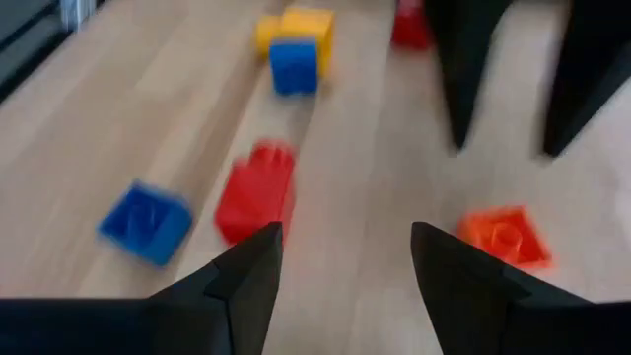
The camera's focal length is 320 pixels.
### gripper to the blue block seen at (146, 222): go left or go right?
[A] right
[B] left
[B]

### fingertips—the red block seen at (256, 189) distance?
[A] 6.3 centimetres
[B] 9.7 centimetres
[A]

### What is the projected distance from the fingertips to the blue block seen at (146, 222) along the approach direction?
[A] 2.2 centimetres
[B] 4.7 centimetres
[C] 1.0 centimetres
[B]

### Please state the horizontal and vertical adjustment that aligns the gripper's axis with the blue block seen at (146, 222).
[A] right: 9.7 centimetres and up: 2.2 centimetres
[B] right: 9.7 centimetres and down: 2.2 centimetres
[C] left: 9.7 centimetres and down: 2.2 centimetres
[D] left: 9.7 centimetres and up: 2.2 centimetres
[C]

